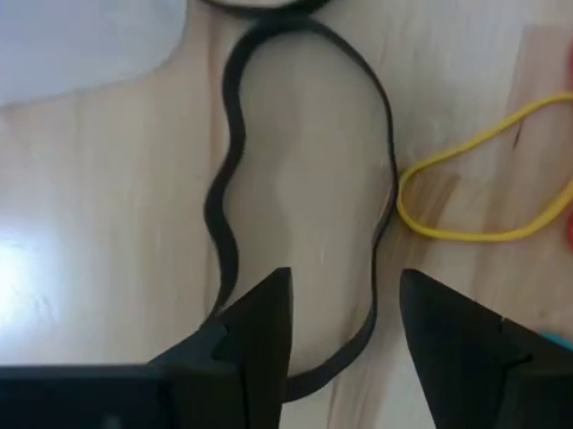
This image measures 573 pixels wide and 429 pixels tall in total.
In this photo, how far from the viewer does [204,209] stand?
152 mm

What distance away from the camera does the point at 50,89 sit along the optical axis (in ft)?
0.518

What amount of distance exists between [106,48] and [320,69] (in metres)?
0.081

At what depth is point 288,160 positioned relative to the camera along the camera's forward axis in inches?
5.50

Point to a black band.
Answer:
[299,203]

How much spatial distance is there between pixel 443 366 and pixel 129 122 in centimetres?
13.7

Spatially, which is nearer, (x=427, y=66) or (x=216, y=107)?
(x=427, y=66)

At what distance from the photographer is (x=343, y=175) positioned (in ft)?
0.445

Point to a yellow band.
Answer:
(488, 179)

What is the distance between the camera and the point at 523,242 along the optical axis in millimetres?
124

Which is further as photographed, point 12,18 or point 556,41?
point 12,18

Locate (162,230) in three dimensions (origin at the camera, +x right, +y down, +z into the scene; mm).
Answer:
(-49, 7, 159)

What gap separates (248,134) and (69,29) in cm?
7.9

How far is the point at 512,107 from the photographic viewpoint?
0.117 metres

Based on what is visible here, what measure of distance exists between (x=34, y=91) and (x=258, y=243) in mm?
108

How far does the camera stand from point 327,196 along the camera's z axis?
0.139m

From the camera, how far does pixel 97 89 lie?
6.03 inches

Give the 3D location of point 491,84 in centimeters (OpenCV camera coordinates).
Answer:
(6.5, -4.1, 11.8)
